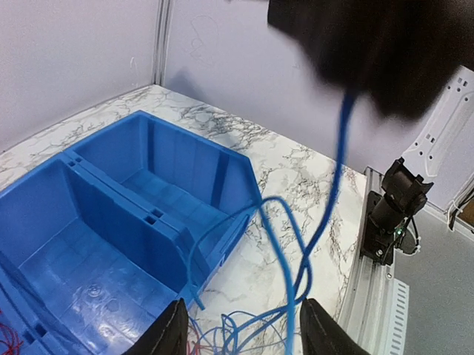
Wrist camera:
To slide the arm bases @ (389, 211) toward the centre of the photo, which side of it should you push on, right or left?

right

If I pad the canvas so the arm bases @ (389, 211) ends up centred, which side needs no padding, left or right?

left

